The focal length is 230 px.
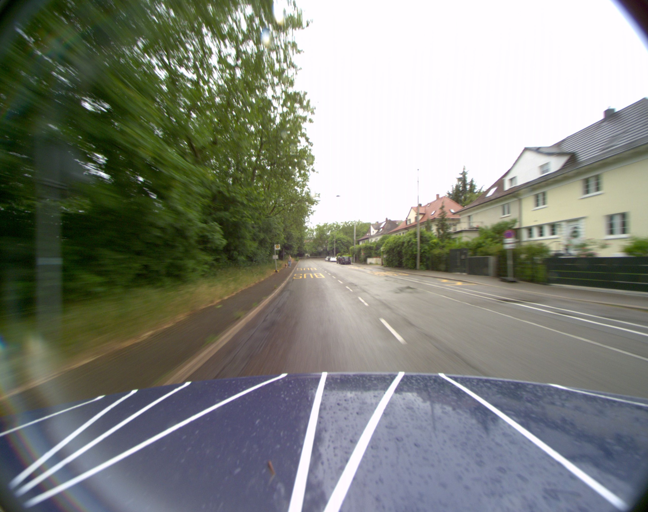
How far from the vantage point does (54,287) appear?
472cm

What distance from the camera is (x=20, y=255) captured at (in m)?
4.40

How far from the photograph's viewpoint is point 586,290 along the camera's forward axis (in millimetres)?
8883

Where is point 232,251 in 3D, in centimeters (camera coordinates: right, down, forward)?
(-635, -51, 1557)

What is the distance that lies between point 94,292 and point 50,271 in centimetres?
85

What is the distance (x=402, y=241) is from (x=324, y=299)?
17.1m

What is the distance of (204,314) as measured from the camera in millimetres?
6443

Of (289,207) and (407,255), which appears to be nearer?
(407,255)

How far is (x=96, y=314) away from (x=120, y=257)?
1.48 m

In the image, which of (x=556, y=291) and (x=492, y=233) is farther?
(x=492, y=233)

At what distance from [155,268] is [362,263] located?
117 feet

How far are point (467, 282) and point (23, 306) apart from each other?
1598 centimetres

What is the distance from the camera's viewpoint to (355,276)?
731 inches

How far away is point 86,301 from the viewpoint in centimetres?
529

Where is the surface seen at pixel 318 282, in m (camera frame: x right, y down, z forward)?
(-0.45, 1.51, 14.50)

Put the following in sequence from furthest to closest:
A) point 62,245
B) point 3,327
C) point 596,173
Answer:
1. point 596,173
2. point 62,245
3. point 3,327

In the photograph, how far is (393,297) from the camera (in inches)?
350

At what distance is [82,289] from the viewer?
4427 millimetres

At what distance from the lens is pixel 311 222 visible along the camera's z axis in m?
42.2

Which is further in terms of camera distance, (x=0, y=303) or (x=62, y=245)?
(x=62, y=245)

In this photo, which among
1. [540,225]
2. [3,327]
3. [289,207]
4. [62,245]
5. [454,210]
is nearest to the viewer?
[3,327]

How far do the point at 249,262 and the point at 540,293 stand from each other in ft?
60.5

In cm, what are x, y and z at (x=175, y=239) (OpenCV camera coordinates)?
(-517, -64, 783)
